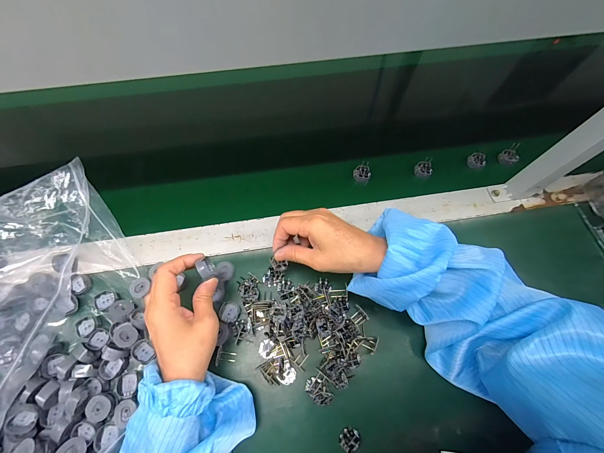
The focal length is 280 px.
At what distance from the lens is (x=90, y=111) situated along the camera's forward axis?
4.011 ft

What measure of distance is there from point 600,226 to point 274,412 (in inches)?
21.08

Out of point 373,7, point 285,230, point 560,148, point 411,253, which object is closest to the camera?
point 411,253

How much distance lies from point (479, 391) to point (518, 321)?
108mm

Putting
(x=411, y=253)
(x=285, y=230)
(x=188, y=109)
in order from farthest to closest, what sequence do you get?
1. (x=188, y=109)
2. (x=285, y=230)
3. (x=411, y=253)

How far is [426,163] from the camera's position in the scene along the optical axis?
477 millimetres

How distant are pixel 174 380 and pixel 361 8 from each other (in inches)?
25.41

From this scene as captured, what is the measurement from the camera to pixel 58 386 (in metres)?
0.307

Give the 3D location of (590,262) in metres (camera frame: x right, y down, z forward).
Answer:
(0.440, 0.056, 0.436)

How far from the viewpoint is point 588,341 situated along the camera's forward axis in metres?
0.254

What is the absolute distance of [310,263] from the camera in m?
0.316

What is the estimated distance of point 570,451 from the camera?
20.5cm

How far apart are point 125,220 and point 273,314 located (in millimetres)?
718

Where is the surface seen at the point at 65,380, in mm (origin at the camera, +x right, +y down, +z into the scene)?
(-279, 182, 311)

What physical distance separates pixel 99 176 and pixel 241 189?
424 mm

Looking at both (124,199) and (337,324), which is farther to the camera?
(124,199)

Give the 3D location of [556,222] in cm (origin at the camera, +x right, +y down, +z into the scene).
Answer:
(41.0, -0.5, 46.1)

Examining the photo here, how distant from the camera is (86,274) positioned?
37.7 centimetres

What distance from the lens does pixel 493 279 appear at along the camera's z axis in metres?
0.283

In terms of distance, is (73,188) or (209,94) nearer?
(73,188)

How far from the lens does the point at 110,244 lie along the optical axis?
368mm

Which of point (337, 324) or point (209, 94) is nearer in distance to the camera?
point (337, 324)

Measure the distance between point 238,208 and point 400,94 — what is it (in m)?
0.633
